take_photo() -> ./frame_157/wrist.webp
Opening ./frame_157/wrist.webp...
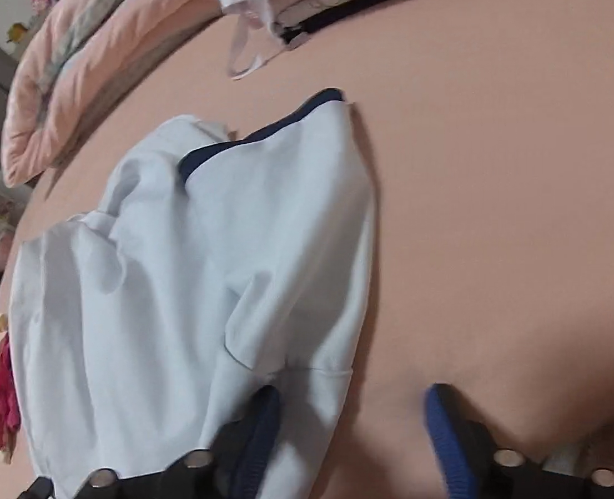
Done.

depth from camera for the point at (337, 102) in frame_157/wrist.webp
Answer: 0.165 metres from the camera.
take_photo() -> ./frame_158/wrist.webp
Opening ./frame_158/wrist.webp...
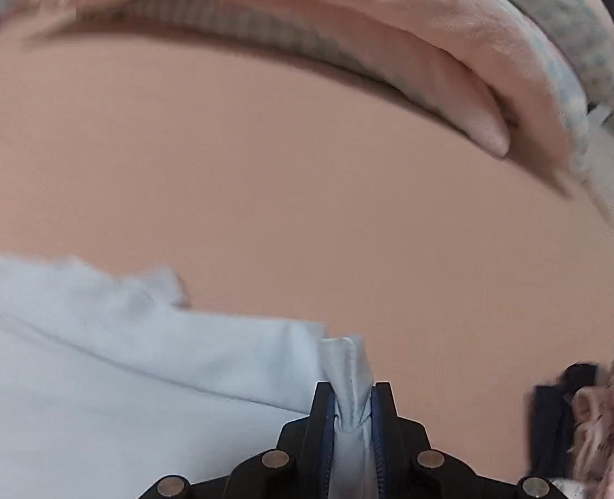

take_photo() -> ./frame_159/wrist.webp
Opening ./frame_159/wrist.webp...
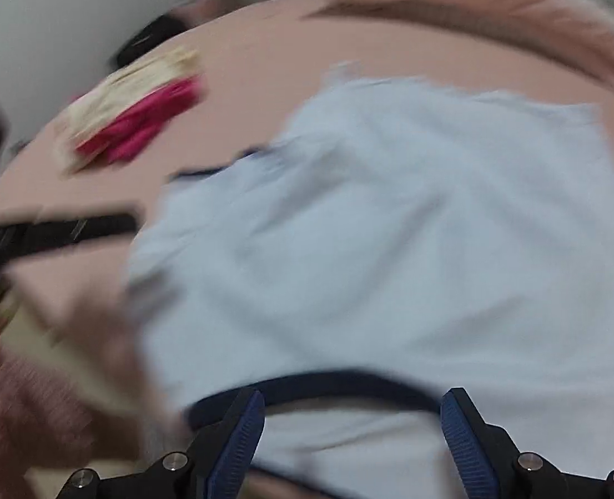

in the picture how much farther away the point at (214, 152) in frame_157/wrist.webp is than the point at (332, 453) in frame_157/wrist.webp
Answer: Estimated 0.064 metres.
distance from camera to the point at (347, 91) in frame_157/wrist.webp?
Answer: The camera is 0.207 metres from the point at (347, 91) in frame_157/wrist.webp.
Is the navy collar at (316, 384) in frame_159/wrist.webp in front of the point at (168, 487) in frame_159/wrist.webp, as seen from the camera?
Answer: No
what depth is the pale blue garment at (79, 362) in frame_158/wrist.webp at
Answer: That's 0.111 metres.
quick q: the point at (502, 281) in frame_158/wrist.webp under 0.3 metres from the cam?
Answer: Yes
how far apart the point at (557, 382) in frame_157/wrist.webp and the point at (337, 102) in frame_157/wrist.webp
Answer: That's roughly 0.159 metres.
